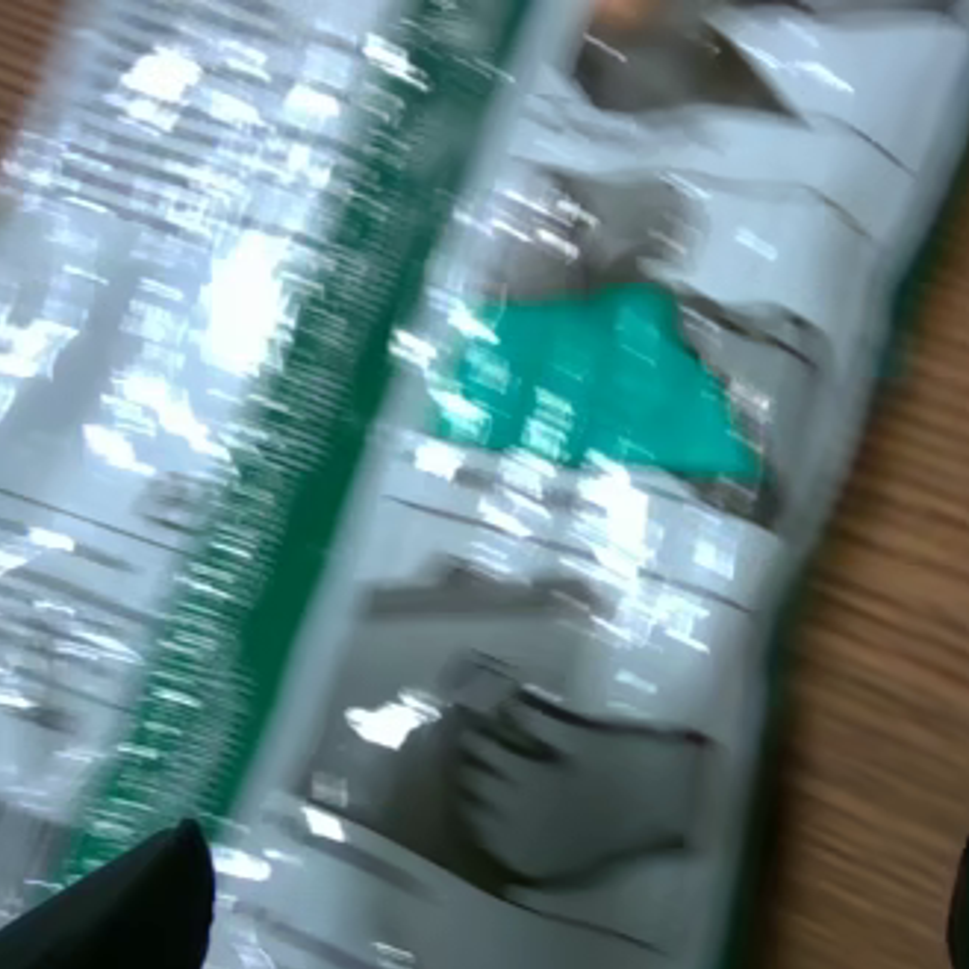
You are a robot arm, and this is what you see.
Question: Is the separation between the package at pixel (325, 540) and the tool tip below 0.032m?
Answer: no

